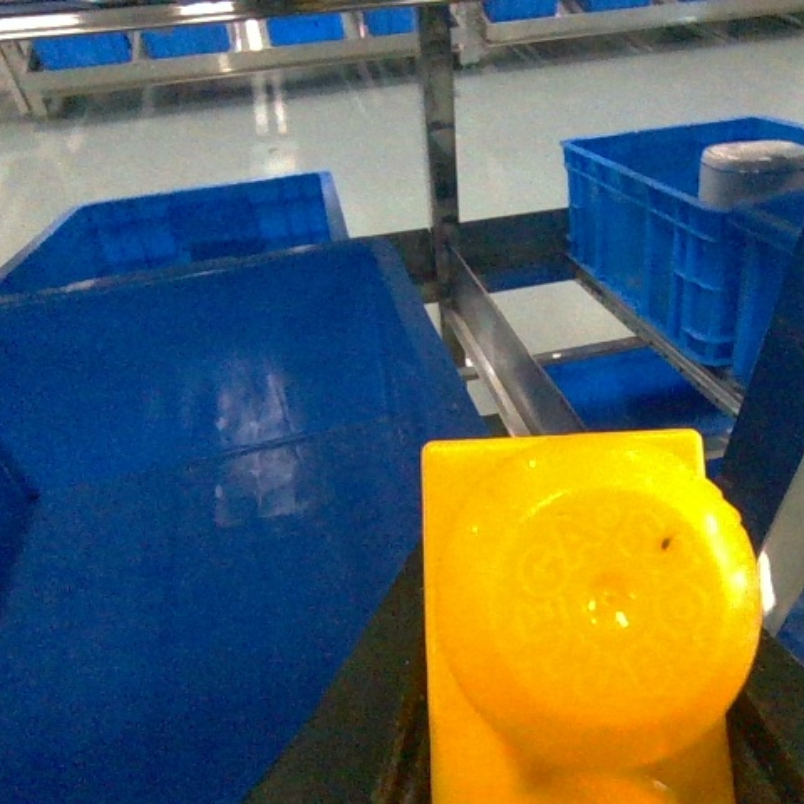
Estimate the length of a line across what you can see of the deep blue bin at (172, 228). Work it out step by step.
Actual span ≈ 33.1 cm
Edge pixels: (17, 255), (337, 201)
Span in the image = √((337 - 17)² + (255 - 201)²) = 325 px
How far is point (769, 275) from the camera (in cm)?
56.7
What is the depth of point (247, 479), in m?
0.561
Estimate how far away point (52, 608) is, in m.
0.468
